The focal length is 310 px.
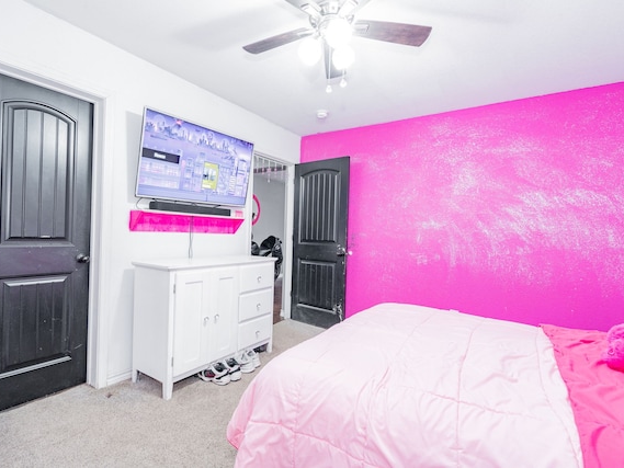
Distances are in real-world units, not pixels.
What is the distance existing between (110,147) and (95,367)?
5.05 feet

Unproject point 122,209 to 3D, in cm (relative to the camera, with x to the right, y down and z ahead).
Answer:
(-138, -18, 223)

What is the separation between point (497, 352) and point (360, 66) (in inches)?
82.2

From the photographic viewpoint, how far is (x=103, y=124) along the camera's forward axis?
2.11m

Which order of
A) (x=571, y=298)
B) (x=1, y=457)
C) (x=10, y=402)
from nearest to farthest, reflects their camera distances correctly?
(x=1, y=457) → (x=10, y=402) → (x=571, y=298)

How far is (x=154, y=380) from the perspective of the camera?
2280mm

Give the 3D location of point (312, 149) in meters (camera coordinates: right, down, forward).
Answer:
(-0.01, -1.10, 4.09)

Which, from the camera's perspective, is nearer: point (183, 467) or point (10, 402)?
point (183, 467)

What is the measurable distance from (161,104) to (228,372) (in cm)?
217

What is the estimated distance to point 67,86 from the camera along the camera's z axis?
1.91 metres

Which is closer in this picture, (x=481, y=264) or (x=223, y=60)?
(x=223, y=60)

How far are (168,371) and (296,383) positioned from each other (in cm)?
129

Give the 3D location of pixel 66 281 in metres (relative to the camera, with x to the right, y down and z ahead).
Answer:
(-1.65, 0.32, 2.04)

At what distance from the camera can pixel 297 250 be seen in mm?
3960

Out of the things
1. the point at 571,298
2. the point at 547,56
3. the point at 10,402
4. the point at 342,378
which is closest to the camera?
the point at 342,378

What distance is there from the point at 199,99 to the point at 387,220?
227 cm

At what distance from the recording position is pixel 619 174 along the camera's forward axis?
2.56 m

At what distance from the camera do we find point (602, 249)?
2616mm

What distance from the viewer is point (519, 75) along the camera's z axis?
2489mm

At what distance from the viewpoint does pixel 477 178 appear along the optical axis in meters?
3.09

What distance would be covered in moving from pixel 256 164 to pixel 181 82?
6.86 ft

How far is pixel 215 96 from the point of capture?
2.92 meters

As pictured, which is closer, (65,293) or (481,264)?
(65,293)
